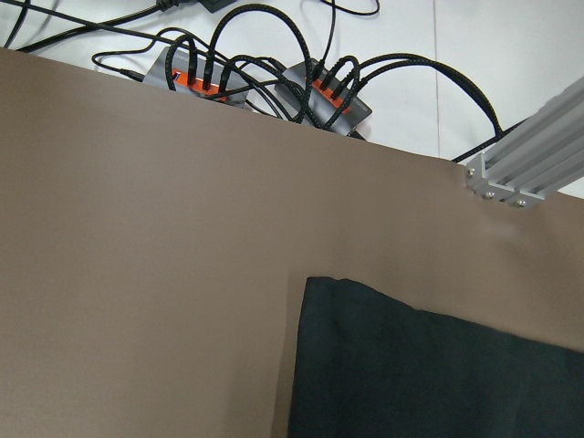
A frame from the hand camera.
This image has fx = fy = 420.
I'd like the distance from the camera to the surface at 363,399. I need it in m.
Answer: 0.300
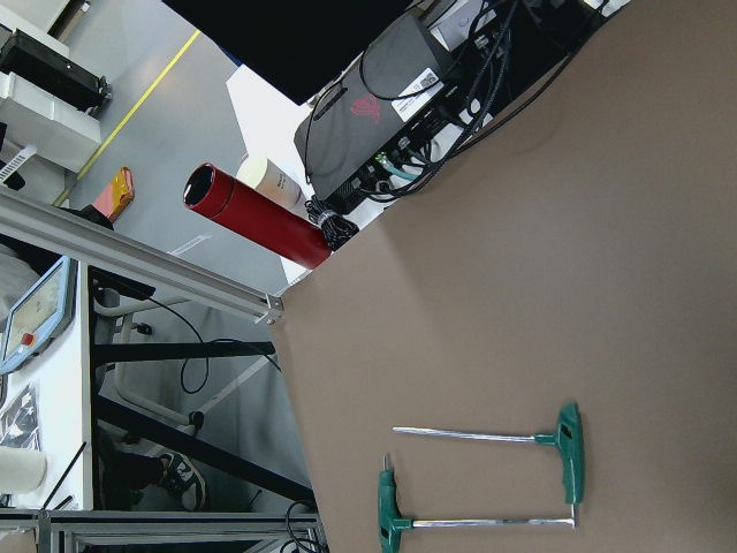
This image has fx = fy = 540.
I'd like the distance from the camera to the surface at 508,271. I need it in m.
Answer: 0.545
